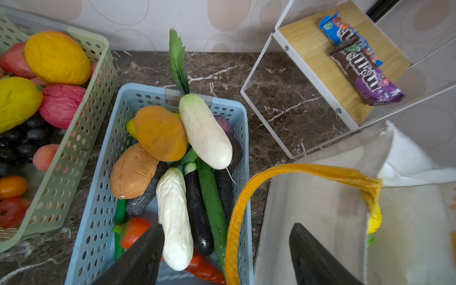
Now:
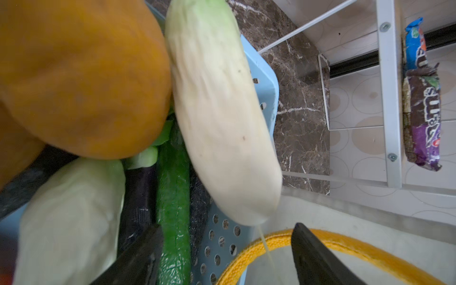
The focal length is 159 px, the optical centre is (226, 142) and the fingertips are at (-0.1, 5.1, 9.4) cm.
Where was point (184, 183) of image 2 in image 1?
[210, 174]
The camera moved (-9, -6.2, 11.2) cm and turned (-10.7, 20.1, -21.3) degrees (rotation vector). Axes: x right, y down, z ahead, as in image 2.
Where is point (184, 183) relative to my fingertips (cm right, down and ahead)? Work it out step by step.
In image 1: (210, 174)
Lens distortion: small
Without the rotation = (210, 174) rotated by (10.7, -20.1, 21.3) degrees = (145, 126)
Parallax in y = 126 - 183 = -57 px
Pixels from centre = 126 - 142 = -16 px
Depth = (focal length · move down - pixels from centre · move ahead) / parallax = (159 · (-6.2) - (-16) · 11.2) / (-57) = (-985.8 - (-179.2)) / (-57) = -806.6 / (-57) = 14.2 cm
Right of the camera ≈ -3.7 cm
Down from the camera ≈ 3.4 cm
Offset = (right, down, depth) - fingertips = (-3.7, 3.4, 14.2) - (-0.1, 5.1, 9.4) = (-3.6, -1.7, 4.8) cm
Between the fingers? no
